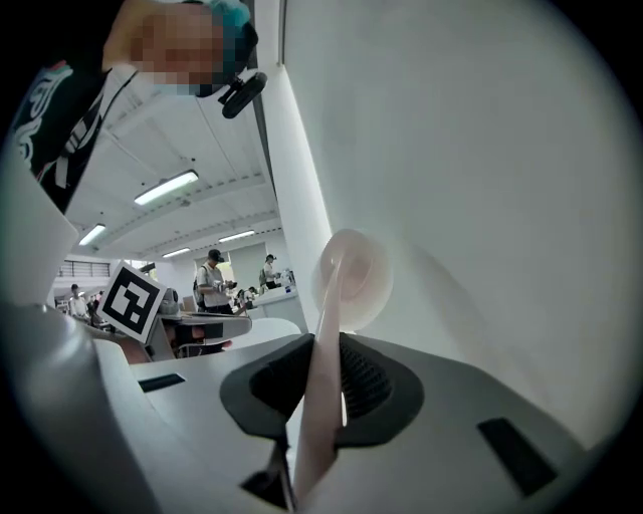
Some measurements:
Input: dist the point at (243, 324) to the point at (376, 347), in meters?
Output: Around 0.185 m
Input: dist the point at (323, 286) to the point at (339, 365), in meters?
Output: Around 0.076 m
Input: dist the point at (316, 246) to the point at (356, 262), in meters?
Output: Around 0.410 m
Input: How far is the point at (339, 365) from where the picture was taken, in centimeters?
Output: Around 8.8 cm
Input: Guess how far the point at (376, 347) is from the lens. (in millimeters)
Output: Around 78 mm
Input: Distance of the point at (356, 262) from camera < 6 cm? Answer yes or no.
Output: No
